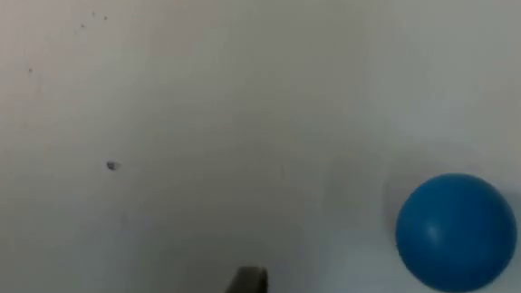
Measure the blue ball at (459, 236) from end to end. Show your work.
True size ≈ 4.1 cm
Edges: (414, 191), (498, 275)
Size in pixels = sqrt((498 - 414)^2 + (275 - 191)^2) = 119 px
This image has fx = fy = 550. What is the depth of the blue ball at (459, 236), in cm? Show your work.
Distance = focal length * true size / size in pixels = 550 * 4.1 / 119 = 18.9 cm
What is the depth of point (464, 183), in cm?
20.3
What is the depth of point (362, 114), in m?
0.234
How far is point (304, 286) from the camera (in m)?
0.237
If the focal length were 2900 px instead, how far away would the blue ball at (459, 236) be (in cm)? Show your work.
Distance = focal length * true size / size in pixels = 2900 * 4.1 / 119 = 99.9 cm
